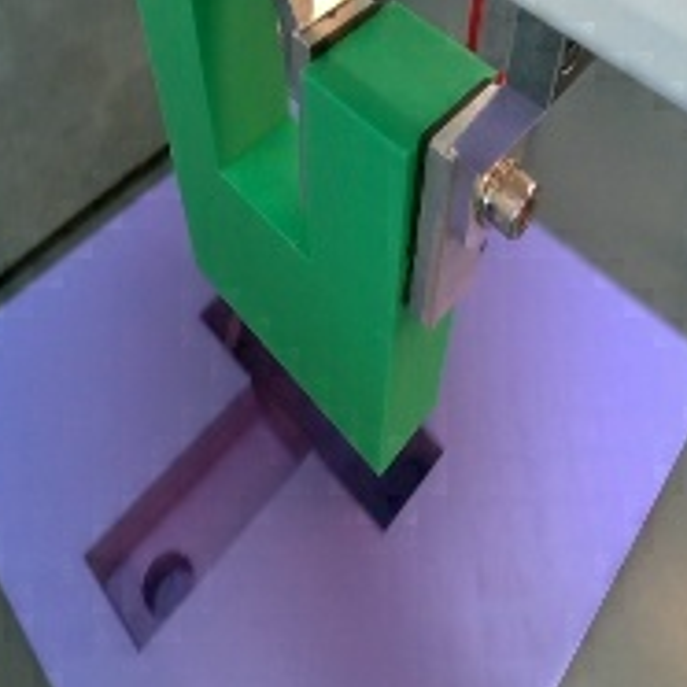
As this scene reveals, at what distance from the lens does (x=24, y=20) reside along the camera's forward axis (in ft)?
1.053

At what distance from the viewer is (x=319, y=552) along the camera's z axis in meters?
0.193

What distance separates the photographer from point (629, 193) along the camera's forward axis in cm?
35.1

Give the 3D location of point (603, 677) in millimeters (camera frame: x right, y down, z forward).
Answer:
(102, 98, 222)

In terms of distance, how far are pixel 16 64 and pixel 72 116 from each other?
0.108ft

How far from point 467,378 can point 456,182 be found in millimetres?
121

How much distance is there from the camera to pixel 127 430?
216 mm

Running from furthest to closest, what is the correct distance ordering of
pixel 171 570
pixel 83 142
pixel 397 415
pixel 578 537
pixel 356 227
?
pixel 83 142
pixel 171 570
pixel 578 537
pixel 397 415
pixel 356 227

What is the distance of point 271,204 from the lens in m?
0.170

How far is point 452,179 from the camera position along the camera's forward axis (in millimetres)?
110

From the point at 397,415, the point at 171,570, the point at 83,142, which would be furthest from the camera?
the point at 83,142

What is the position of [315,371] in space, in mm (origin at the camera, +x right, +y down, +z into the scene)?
(-9, 7, 185)

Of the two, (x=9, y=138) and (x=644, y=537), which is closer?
(x=644, y=537)

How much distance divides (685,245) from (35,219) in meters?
0.371

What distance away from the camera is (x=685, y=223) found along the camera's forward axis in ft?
1.108

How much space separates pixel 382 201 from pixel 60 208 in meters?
0.273

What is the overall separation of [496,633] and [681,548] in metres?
0.119

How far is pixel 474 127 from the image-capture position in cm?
11.0

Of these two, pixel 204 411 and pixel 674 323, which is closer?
pixel 204 411

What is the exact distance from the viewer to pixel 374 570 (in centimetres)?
19.0

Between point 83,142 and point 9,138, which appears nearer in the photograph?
point 9,138

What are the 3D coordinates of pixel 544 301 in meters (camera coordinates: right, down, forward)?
(0.085, -0.013, 0.242)

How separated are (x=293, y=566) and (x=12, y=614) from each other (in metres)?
0.133
